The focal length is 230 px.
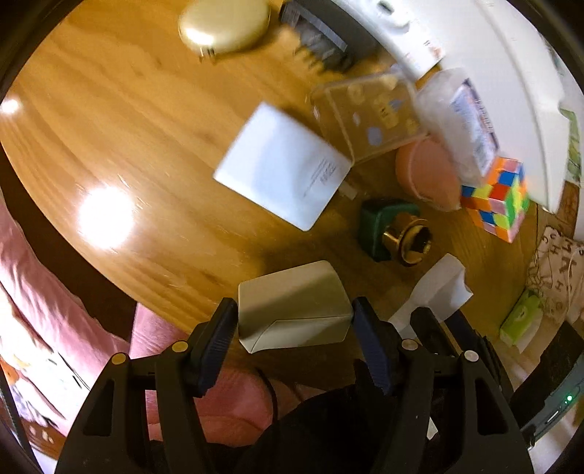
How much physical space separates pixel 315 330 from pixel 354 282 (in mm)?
70

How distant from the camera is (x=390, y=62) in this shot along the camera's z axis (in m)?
0.106

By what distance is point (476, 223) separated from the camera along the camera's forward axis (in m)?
0.175

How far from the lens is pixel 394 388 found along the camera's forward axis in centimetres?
5.7

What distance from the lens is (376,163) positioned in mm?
134

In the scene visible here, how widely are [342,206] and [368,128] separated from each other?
0.179ft

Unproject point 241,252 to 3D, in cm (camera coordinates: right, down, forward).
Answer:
(-3.1, 0.5, 13.7)

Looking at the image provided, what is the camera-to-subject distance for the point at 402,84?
0.113 meters

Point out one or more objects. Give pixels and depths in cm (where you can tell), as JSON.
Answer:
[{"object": "small white block", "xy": [292, 306], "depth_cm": 10.5}, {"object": "counter", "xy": [110, 120]}]

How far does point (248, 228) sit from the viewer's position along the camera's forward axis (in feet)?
0.433

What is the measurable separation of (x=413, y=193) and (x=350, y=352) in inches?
6.19

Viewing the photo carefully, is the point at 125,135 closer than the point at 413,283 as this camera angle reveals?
Yes

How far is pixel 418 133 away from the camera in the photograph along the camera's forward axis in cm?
13.0

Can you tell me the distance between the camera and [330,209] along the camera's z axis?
139mm

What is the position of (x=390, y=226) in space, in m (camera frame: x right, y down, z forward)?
(0.061, -0.011, 0.129)

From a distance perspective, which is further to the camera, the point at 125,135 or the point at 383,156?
the point at 383,156

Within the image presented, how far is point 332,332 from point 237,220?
3.24 inches

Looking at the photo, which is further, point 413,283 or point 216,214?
point 413,283
